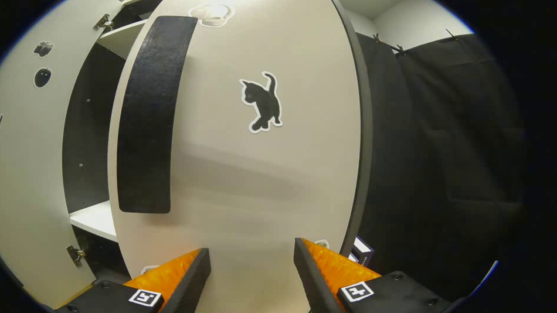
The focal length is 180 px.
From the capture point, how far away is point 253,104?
0.464 feet

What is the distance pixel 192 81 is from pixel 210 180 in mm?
94

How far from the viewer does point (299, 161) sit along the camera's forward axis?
0.16 meters

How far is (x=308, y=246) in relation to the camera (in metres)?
0.13

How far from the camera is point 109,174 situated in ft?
0.30

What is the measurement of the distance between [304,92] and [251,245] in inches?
6.80

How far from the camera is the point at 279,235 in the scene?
154mm

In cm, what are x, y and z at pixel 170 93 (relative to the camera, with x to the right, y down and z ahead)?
(-6.9, -5.2, 9.6)

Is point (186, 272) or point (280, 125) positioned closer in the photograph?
point (186, 272)

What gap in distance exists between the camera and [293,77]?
0.16 meters

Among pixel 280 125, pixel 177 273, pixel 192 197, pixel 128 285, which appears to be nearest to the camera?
pixel 128 285

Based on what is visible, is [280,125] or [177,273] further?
[280,125]

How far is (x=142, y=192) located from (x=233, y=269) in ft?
0.40

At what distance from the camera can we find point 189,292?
0.06m

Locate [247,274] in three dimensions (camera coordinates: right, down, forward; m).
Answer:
(-0.026, 0.135, 0.140)

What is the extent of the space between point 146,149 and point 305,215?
152mm

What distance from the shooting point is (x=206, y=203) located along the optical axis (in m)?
0.13

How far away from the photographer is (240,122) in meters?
0.14

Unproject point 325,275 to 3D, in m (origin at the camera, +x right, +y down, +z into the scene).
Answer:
(0.034, 0.080, 0.081)

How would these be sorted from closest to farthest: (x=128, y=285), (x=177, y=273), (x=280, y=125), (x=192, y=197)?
(x=128, y=285), (x=177, y=273), (x=192, y=197), (x=280, y=125)

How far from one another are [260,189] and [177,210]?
7.1 cm

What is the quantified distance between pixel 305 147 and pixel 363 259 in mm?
348

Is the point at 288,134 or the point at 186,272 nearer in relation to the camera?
the point at 186,272
